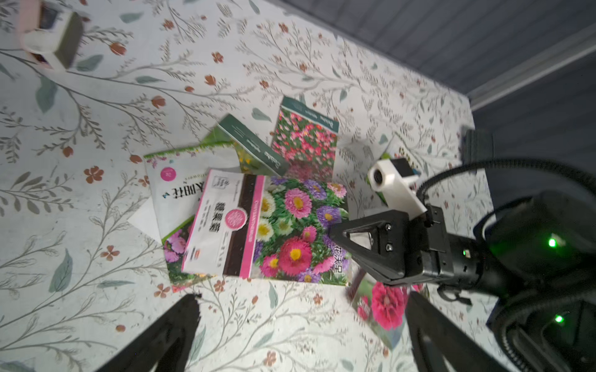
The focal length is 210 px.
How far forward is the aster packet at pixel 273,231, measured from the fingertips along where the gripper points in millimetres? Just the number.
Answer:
118
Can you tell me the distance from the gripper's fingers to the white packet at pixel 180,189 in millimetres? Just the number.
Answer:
214
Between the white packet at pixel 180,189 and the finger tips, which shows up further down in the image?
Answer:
the finger tips
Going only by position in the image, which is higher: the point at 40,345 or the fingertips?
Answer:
the fingertips
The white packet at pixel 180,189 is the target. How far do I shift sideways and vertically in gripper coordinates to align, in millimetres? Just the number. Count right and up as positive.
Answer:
(-140, -29)
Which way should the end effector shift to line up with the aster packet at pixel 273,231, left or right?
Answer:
left
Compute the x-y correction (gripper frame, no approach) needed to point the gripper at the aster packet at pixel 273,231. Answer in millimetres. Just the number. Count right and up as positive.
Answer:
(-25, -55)
